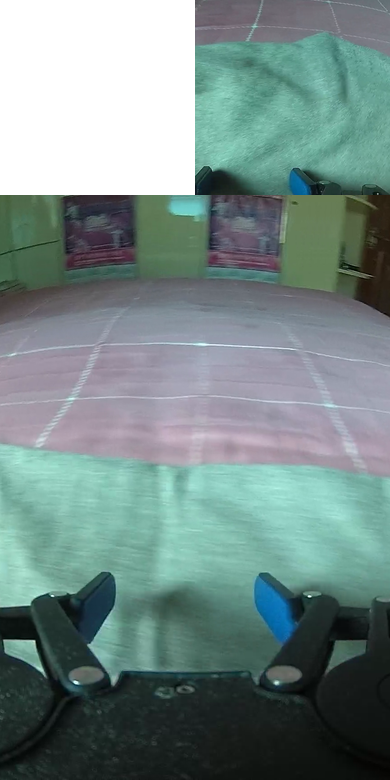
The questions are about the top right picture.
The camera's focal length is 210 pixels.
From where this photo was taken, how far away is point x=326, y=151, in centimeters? The camera is 15.7 cm from point x=326, y=151.
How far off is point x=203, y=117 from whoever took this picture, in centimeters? Depth: 16.6 cm.
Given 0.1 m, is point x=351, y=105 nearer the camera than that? No
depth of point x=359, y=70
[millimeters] Point x=359, y=70 sits about 244 mm away.
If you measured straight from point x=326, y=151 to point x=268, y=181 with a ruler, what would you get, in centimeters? The distance is about 5.0 cm.
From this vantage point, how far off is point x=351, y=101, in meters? Roughly 0.201 m.
